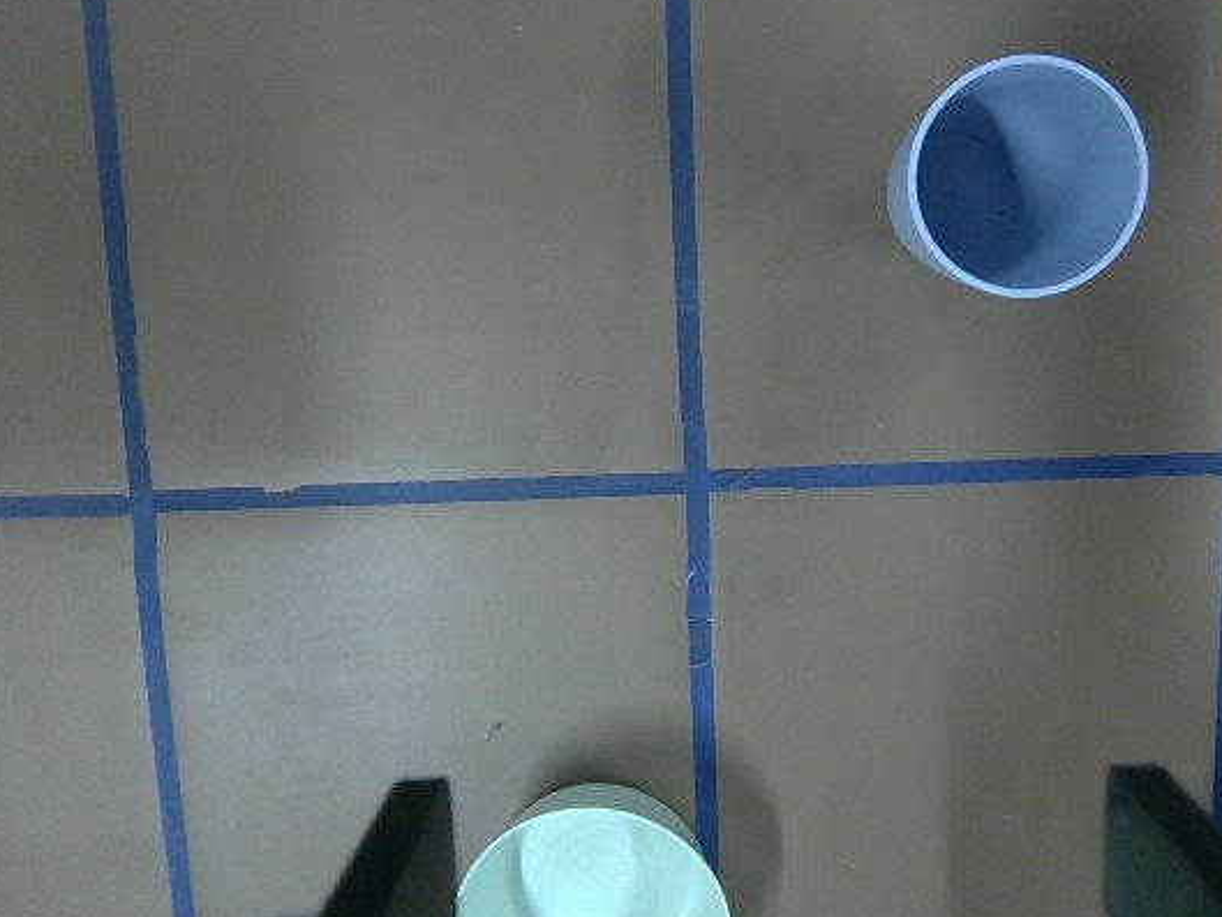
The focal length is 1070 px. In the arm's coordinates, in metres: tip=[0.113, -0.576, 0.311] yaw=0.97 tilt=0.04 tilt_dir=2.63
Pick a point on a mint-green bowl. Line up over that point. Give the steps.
Mint-green bowl: at (592, 881)
Where the gripper would land: (726, 490)
Error right in the picture ≈ -0.065 m
Error up in the picture ≈ -0.181 m
Picture right, in the arm's axes = (cos(yaw), sin(yaw)) = (cos(0.97), sin(0.97)) = (0.565, 0.825)
Picture up, in the arm's axes = (-sin(yaw), cos(yaw)) = (-0.825, 0.565)
Move = error right × picture right + error up × picture up = -0.065 × (0.565, 0.825) + (-0.181) × (-0.825, 0.565) = (0.113, -0.156) m
New position = tip + move = (0.113, -0.576) + (0.113, -0.156) = (0.226, -0.732) m
Length of the move = √(0.113² + (-0.156)²) = 0.193 m
Lined up before moving (within 0.02 m)? 0.193 ≥ 0.02, so no
